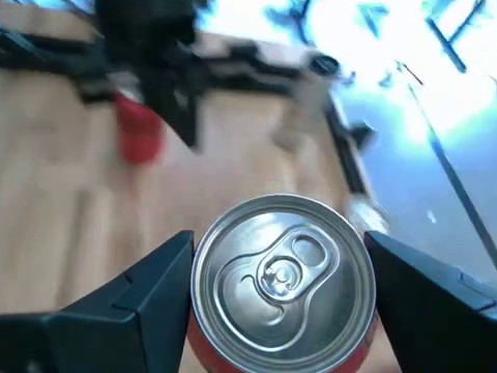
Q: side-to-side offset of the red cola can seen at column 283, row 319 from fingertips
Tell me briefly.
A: 3 mm to the left.
